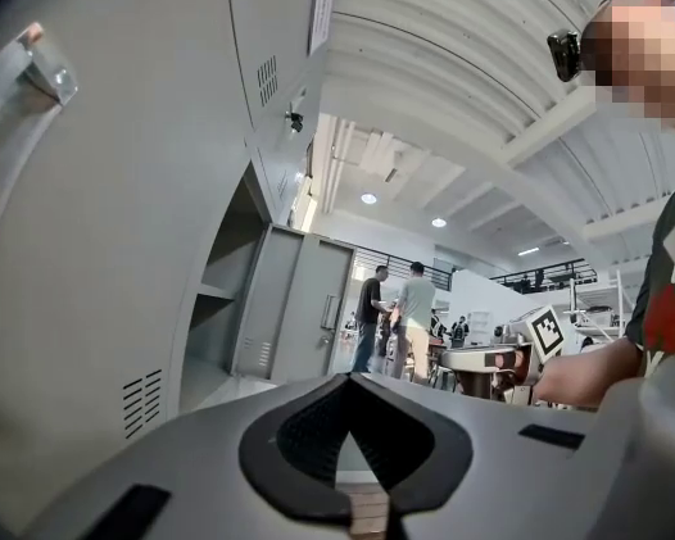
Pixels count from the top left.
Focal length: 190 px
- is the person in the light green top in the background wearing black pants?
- no, their pants are light beige.
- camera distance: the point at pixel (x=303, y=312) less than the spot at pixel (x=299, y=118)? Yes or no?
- No
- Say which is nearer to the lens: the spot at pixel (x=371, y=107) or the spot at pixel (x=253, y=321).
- The spot at pixel (x=253, y=321)
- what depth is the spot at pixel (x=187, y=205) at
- ~17.1 cm
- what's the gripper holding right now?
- nothing, it's empty
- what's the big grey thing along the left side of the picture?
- it's a grey metal locker or cabinet with vent slots.
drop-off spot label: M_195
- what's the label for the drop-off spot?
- M_195
